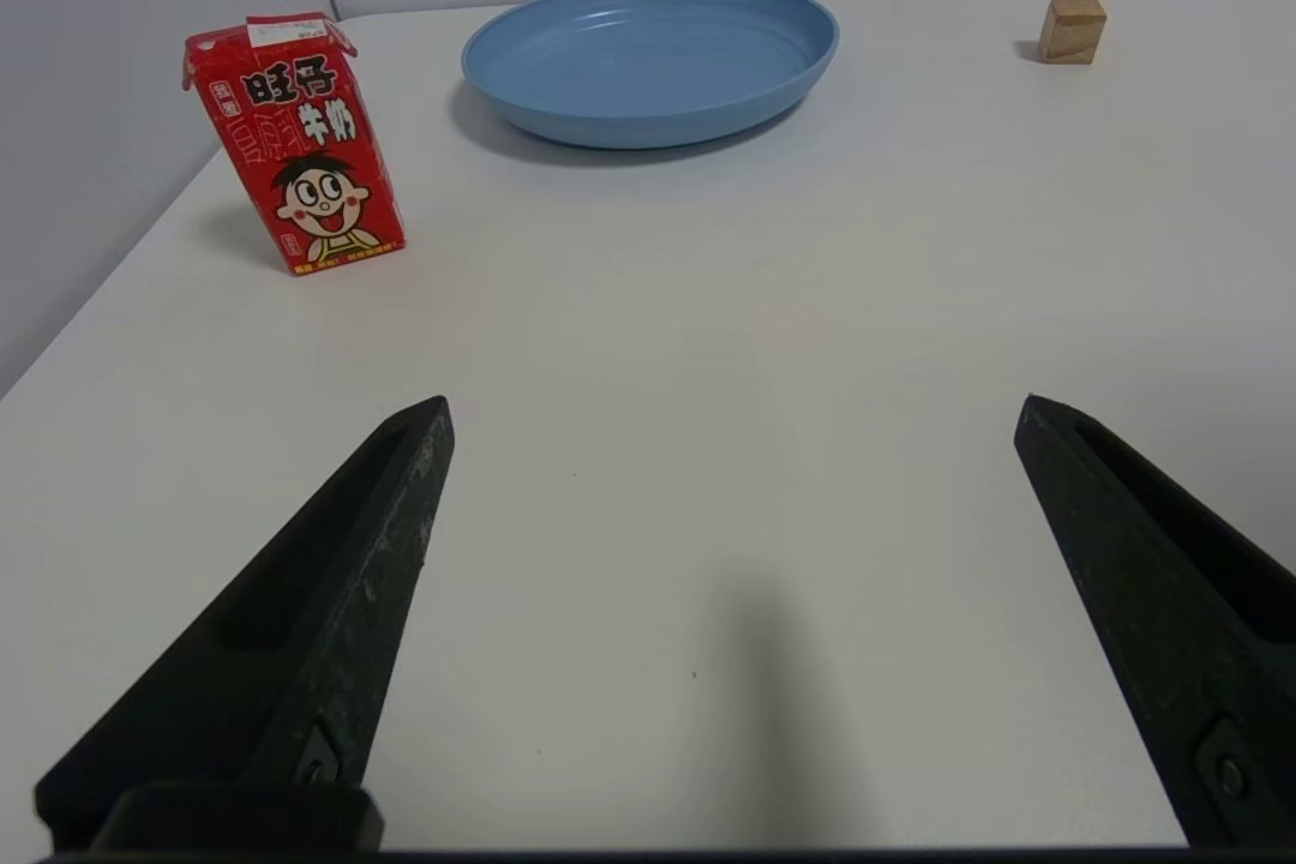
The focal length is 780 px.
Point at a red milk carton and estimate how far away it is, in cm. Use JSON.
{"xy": [269, 73], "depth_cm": 26.7}
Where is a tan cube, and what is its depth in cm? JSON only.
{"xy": [1059, 43], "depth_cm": 41.3}
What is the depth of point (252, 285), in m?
0.320
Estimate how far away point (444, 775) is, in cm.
17.4
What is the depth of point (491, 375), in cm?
27.0
